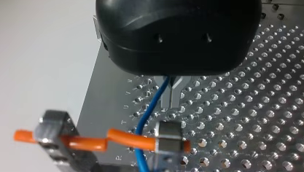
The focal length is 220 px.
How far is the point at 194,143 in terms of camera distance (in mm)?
224

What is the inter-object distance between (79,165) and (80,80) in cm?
23.7

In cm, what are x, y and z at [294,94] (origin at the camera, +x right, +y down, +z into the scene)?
(17.2, 1.1, 26.7)

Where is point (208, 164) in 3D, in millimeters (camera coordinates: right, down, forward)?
(54, 75, 211)

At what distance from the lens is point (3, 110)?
253 millimetres

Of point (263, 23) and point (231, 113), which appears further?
point (263, 23)

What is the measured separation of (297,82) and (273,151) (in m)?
0.114

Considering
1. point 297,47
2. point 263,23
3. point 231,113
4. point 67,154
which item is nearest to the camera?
point 67,154

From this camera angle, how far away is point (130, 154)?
0.217m

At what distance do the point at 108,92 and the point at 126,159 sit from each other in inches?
3.37

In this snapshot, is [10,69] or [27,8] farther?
[27,8]

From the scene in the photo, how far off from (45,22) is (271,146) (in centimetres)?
37.1

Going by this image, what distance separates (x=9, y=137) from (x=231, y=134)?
0.764 feet

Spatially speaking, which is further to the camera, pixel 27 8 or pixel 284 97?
pixel 27 8

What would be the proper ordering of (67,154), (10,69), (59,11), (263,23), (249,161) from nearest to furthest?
(67,154) → (249,161) → (10,69) → (263,23) → (59,11)

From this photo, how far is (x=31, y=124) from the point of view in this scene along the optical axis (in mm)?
242

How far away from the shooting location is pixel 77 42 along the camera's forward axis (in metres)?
0.335

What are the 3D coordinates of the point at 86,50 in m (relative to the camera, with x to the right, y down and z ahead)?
(-0.095, -0.051, 0.323)

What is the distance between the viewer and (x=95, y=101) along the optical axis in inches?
10.10

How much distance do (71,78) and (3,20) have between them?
0.201 meters

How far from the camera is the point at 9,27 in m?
0.364

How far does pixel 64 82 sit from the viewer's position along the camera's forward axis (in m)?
0.282

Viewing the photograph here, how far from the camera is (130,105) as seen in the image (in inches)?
10.00
